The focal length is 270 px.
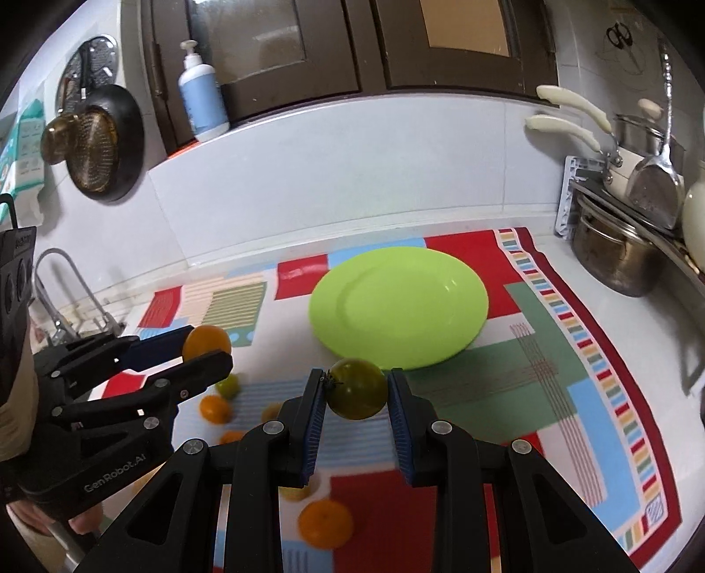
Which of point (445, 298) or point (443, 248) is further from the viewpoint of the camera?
point (443, 248)

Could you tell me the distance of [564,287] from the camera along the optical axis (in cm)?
30.4

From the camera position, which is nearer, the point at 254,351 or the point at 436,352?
the point at 436,352

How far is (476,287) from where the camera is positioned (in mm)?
306

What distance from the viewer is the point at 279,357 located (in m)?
0.296

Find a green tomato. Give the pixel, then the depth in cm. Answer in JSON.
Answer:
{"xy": [358, 388], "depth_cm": 10.3}

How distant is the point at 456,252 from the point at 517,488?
376 mm

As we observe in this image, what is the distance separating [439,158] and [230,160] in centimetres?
30.5

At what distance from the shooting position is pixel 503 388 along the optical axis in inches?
8.74

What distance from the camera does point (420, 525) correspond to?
147 millimetres

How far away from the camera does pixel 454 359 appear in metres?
0.259

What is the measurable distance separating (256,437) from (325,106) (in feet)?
1.232

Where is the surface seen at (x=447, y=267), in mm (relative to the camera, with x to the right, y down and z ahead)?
(122, -47, 348)

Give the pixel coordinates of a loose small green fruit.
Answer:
(229, 384)

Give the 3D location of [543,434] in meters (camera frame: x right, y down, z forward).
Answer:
(0.165, 0.116, 0.176)

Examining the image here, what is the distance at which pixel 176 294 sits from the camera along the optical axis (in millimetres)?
425

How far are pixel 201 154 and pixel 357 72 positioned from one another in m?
0.267

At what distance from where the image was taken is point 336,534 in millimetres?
130

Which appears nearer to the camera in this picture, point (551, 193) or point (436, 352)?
point (436, 352)
